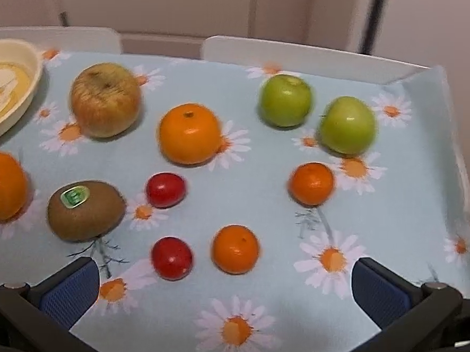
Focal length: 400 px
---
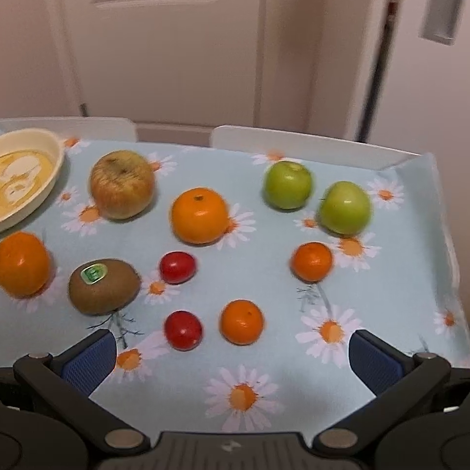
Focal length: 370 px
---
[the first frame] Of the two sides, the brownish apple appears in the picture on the left.
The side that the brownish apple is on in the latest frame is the left.
